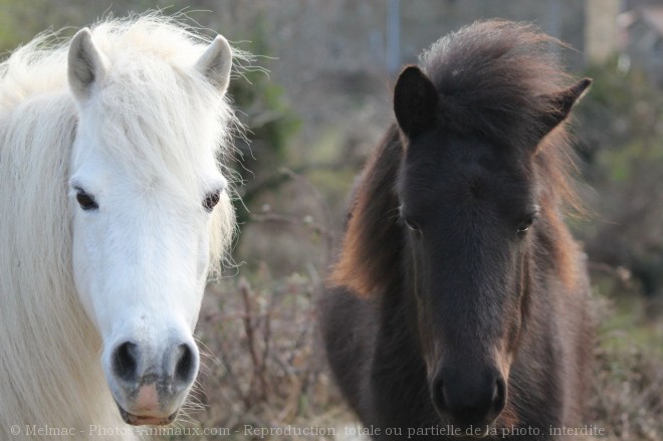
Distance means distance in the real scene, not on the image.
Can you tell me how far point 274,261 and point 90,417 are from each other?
14.0 m

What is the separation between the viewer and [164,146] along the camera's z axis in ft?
16.9

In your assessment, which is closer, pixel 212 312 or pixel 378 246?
pixel 378 246

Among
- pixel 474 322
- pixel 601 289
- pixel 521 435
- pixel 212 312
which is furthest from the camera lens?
pixel 601 289

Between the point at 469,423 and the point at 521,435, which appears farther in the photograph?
the point at 521,435

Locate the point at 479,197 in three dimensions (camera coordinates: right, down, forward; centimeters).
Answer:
(49, -8, 550)

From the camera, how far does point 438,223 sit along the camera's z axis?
552 centimetres

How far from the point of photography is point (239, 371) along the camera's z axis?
427 inches

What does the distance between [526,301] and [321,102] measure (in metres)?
28.7

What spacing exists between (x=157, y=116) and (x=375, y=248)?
186 centimetres

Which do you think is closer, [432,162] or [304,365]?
[432,162]

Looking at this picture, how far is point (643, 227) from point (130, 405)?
63.1 feet

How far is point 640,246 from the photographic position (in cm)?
2298

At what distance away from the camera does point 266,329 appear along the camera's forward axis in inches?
407

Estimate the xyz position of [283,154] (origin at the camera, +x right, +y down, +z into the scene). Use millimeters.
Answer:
(-507, -705, 17609)

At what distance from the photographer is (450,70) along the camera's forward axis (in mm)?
6340

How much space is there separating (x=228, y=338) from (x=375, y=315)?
3673 millimetres

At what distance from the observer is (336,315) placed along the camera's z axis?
8.57m

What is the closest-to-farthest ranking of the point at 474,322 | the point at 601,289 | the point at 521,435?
the point at 474,322 < the point at 521,435 < the point at 601,289

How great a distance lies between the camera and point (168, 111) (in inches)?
207

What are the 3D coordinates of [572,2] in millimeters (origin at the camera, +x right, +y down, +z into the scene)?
(7659, -6940, 52719)

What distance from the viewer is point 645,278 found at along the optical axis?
23.1 m

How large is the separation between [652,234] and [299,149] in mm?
6696
